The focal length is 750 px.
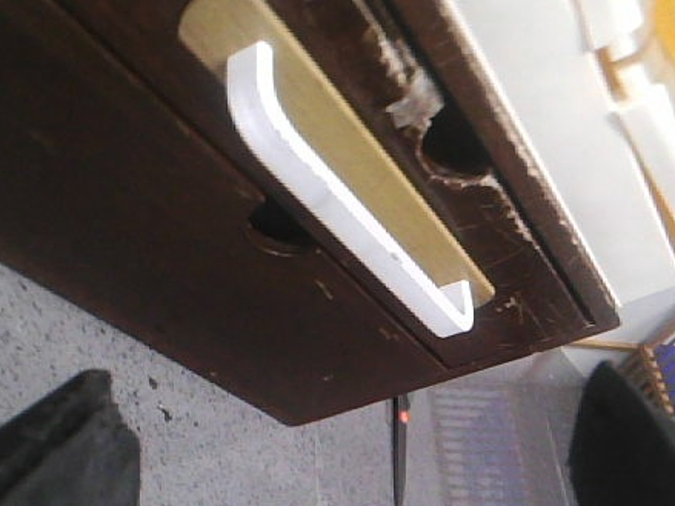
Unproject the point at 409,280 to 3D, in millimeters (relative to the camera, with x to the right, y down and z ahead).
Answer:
(27, 10, 284)

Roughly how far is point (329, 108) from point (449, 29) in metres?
0.05

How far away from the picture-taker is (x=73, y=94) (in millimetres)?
248

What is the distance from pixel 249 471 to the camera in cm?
41.6

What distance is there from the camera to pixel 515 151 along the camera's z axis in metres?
0.28

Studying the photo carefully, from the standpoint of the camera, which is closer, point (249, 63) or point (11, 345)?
point (249, 63)

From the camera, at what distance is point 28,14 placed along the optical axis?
0.22 m

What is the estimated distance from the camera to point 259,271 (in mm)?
328

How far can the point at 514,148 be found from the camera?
28.0 cm

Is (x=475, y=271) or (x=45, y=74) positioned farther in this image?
(x=475, y=271)

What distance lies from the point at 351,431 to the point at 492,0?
0.37 meters

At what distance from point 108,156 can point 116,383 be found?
4.99 inches

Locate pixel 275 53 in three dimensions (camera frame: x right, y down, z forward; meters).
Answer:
(-0.019, -0.061, 0.233)

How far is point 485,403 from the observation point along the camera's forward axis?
0.84 meters

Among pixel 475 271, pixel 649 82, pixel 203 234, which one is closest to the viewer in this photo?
pixel 649 82

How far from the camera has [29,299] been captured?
1.066 ft

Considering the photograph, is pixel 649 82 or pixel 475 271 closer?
pixel 649 82

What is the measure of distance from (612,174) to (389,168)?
0.10 m

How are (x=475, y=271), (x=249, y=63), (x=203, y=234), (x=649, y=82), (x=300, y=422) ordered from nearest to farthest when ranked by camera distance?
(x=249, y=63), (x=649, y=82), (x=203, y=234), (x=475, y=271), (x=300, y=422)

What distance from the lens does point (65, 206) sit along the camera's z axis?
290 mm

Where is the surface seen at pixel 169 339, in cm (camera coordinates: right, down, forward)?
(-8.2, 4.2, 37.3)

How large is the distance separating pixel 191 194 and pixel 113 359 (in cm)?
11.0

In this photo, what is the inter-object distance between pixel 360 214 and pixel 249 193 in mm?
53
